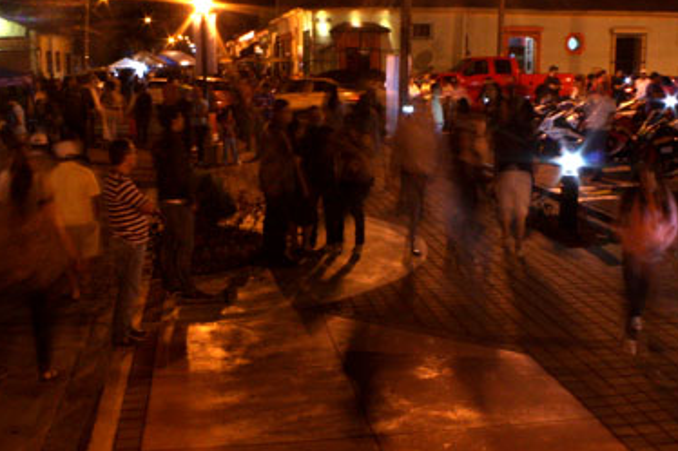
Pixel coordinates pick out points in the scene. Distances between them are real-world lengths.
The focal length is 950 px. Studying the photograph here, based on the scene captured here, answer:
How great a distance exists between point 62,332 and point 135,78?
26.1 metres

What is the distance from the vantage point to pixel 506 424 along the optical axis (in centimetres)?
625

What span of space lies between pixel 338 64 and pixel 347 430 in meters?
33.0

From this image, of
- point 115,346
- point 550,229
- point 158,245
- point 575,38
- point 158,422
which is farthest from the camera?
point 575,38

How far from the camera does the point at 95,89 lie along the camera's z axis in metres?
22.7

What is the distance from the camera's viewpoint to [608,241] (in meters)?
12.1

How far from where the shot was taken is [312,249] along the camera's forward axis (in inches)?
456

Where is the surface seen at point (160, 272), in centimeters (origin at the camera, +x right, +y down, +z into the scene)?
(-196, 52, 1029)

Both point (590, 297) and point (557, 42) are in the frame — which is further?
point (557, 42)

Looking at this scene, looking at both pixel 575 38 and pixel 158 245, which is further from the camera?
pixel 575 38

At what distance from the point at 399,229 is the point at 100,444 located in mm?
7471

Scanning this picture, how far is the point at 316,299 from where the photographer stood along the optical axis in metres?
9.42

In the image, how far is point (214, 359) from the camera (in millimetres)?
7689

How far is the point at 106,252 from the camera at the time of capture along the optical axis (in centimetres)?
1181

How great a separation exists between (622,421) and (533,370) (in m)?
1.08

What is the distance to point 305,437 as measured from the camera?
610cm

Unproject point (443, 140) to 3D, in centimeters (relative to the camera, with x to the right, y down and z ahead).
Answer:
(215, -176, 1964)

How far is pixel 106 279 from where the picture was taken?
34.4 feet

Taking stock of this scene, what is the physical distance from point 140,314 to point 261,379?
2.03 meters

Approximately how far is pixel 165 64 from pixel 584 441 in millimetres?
39020

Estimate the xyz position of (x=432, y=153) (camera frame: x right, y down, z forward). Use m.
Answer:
(1.07, -0.83, 10.86)

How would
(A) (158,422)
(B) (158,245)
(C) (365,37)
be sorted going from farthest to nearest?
(C) (365,37) > (B) (158,245) > (A) (158,422)

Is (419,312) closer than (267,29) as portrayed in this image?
Yes
